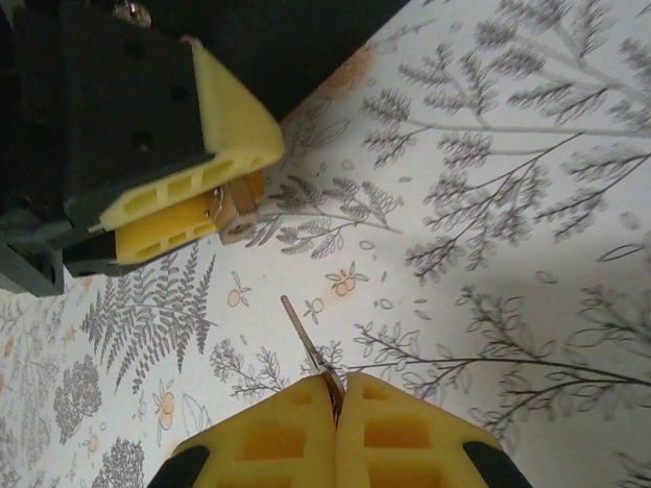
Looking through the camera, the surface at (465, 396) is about 11.5 cm away.
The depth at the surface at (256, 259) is 18.9 cm.
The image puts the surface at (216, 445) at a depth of 6.4 cm.
